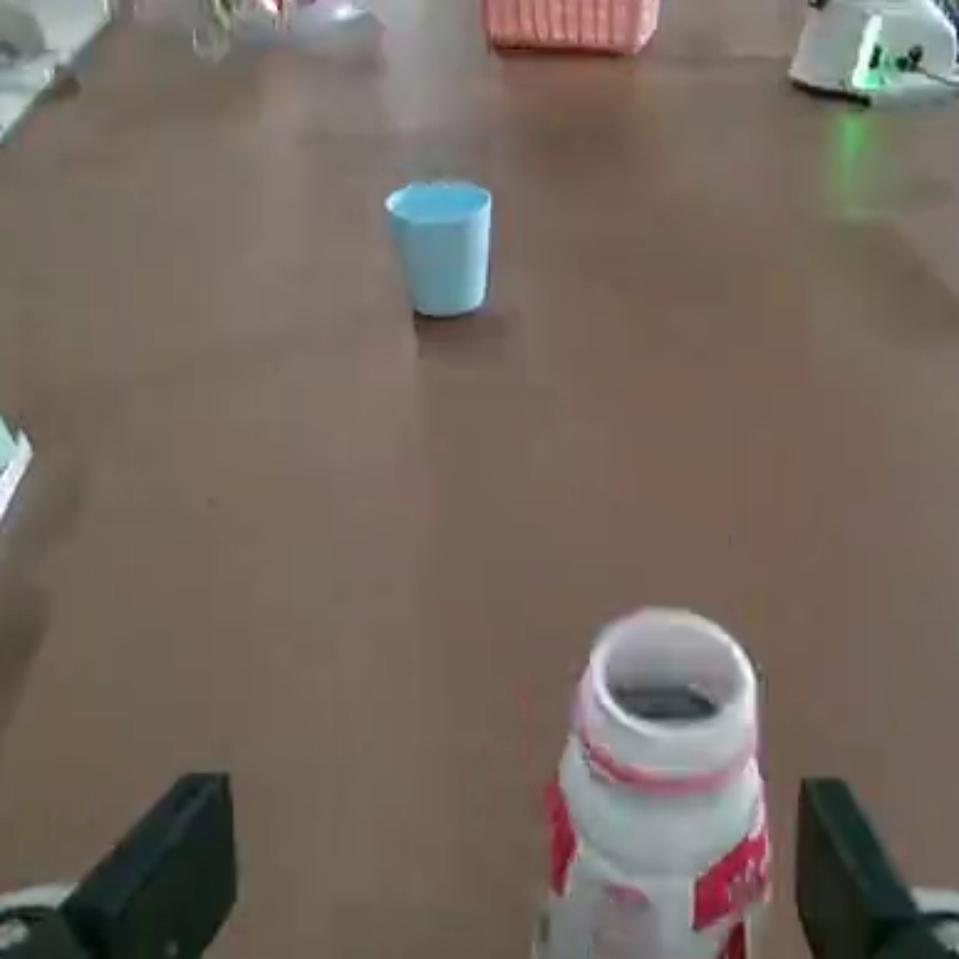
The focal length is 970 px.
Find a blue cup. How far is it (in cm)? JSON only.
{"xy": [439, 219], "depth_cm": 67.2}
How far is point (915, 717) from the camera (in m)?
0.440
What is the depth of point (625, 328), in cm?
71.9
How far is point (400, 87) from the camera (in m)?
1.192
